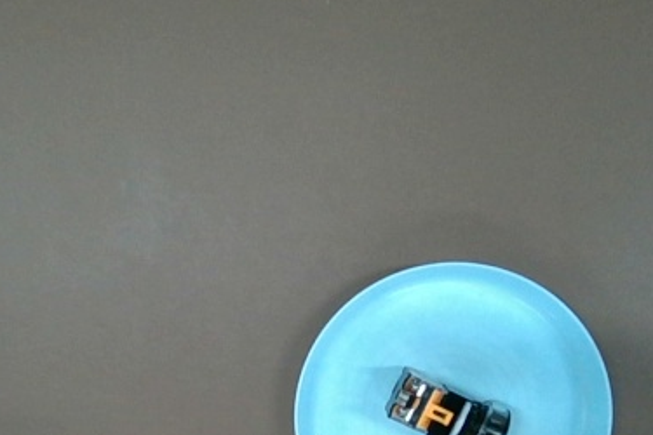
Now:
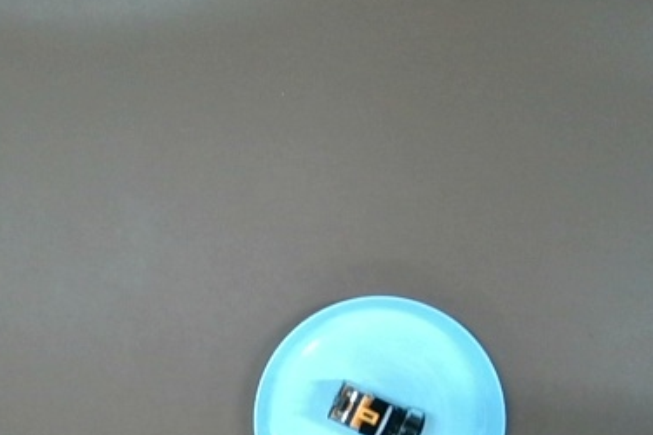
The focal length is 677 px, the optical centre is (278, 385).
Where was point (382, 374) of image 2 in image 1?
[453, 360]
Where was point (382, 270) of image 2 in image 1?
[454, 228]
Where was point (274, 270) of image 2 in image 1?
[317, 230]
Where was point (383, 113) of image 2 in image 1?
[458, 23]
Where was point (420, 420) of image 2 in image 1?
[505, 418]
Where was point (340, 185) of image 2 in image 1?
[401, 119]
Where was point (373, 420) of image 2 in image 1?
[446, 419]
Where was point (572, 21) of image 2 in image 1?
out of view
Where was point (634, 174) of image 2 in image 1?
out of view
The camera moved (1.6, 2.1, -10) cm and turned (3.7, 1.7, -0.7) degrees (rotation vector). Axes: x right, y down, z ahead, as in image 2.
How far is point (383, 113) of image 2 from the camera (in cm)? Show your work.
In image 1: (458, 23)
Lens distortion: small
With the camera's turn undone = (458, 23) rotated by (-3.7, -1.7, 0.7) degrees = (435, 82)
Shift in x = 435 - 383 = 52 px
Pixels from centre = 435 - 278 = 157 px
Depth = (focal length · move right - pixels from centre · move ahead) / shift = (677 · 1.6 - 157 · (-10)) / 52 = (1083.2 - (-1570)) / 52 = 2653.2 / 52 = 51.0 cm
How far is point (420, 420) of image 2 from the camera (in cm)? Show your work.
In image 1: (505, 418)
Lens distortion: small
With the camera's turn undone = (505, 418) rotated by (-3.7, -1.7, 0.7) degrees = (483, 464)
Shift in x = 483 - 420 = 63 px
Pixels from centre = 483 - 278 = 205 px
Depth = (focal length · move right - pixels from centre · move ahead) / shift = (677 · 1.6 - 205 · (-10)) / 63 = (1083.2 - (-2050)) / 63 = 3133.2 / 63 = 49.7 cm
